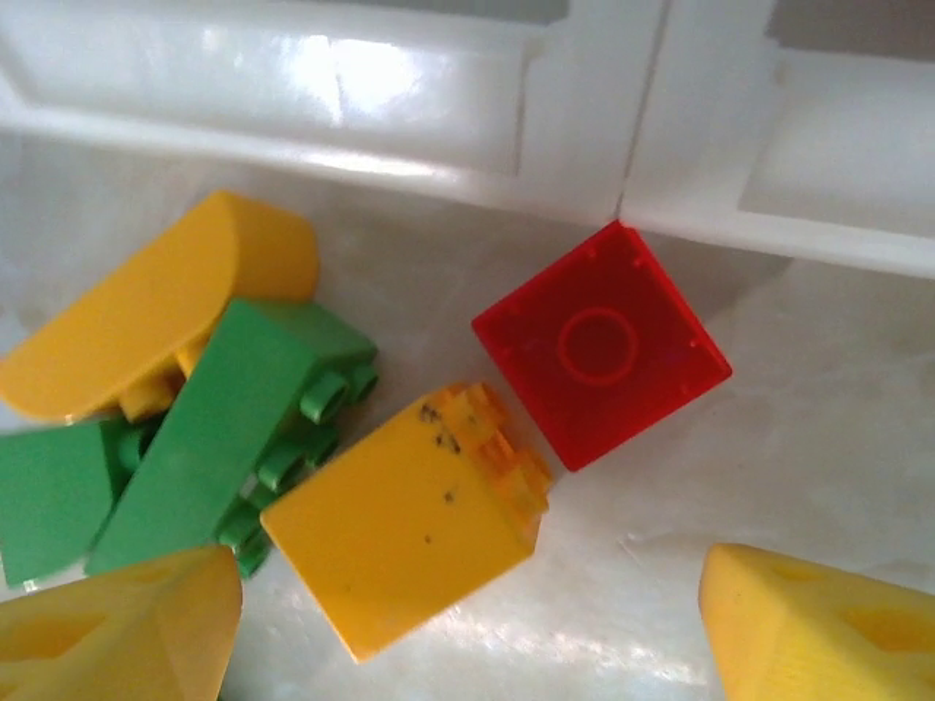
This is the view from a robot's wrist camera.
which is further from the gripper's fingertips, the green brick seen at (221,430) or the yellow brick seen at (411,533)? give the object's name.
green brick
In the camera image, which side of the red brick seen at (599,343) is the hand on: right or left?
left
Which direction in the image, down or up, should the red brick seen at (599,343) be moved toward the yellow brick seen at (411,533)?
down
